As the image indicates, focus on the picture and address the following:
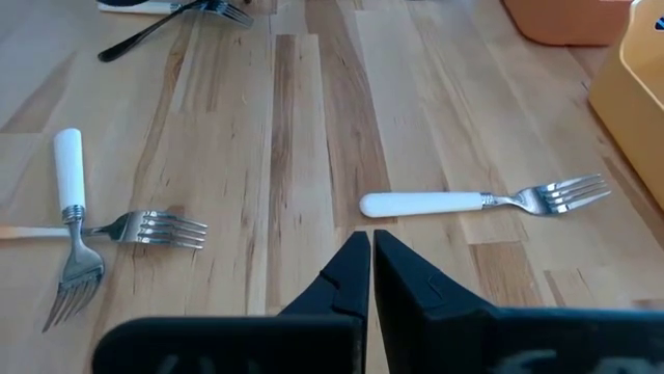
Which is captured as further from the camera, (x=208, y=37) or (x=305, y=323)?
(x=208, y=37)

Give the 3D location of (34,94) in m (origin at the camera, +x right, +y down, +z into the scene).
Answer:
(-0.261, -0.080, 0.286)

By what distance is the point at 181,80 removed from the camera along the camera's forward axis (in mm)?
304

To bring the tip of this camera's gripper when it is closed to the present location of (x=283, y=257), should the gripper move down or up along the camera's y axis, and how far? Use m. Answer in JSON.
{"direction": "down", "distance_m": 0.026}

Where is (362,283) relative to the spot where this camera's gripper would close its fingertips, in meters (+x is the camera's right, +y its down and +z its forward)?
(-0.006, 0.001, -0.040)

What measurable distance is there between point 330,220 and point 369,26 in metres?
0.246

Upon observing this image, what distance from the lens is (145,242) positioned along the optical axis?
201mm

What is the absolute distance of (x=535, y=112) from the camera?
300 mm

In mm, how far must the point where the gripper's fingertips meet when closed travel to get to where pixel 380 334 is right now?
103

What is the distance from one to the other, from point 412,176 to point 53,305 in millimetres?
240

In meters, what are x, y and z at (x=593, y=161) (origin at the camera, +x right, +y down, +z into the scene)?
(0.207, -0.021, 0.270)

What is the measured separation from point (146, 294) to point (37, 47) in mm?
295

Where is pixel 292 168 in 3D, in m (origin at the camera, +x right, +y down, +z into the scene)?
(-0.035, -0.014, 0.253)

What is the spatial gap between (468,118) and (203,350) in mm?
296

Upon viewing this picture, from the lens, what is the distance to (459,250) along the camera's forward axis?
0.220 metres

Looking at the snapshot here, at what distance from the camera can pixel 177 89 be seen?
29.7 cm

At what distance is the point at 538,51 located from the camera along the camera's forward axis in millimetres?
355

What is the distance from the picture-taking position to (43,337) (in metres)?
0.180

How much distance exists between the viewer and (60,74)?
0.302 meters

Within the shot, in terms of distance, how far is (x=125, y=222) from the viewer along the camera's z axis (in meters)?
0.205

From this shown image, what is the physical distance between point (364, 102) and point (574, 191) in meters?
0.177

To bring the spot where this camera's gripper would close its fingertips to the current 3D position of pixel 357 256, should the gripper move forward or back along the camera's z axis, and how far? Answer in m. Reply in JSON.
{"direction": "back", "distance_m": 0.026}

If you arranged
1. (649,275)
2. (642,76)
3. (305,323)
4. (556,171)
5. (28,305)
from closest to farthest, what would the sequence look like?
(305,323), (28,305), (649,275), (556,171), (642,76)

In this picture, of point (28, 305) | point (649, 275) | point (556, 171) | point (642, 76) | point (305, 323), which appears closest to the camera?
point (305, 323)

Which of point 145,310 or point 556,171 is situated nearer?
point 145,310

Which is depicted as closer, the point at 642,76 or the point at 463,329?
the point at 463,329
